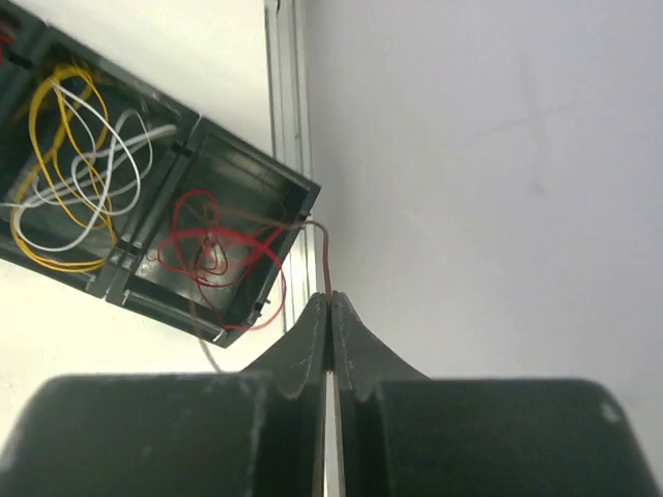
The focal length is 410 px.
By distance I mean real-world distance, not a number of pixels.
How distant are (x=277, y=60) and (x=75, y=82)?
7.91 inches

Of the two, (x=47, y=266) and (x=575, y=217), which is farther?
(x=47, y=266)

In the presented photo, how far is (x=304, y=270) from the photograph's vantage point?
45.8cm

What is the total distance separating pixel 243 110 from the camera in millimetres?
421

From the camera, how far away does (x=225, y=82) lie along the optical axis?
0.412 meters

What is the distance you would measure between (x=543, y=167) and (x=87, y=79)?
13.79 inches

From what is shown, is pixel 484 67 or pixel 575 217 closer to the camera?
pixel 575 217

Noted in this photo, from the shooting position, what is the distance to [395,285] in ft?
1.036

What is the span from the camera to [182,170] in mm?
331

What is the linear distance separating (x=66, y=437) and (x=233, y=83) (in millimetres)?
437

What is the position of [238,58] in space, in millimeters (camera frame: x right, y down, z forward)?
(-97, -203, 416)

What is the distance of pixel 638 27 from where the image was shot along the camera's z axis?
0.142m

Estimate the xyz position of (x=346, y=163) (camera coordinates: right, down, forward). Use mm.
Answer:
(13, -86, 382)

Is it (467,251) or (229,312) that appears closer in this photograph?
(467,251)

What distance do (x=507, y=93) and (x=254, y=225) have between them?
10.75 inches

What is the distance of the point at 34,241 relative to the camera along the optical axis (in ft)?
1.108

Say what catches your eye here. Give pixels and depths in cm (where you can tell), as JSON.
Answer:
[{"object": "metal frame post", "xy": [288, 135], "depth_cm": 44.5}, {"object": "thin dark brownish cable", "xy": [326, 258]}, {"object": "black tray", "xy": [270, 171], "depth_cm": 36.7}]

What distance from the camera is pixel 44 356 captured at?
370 mm
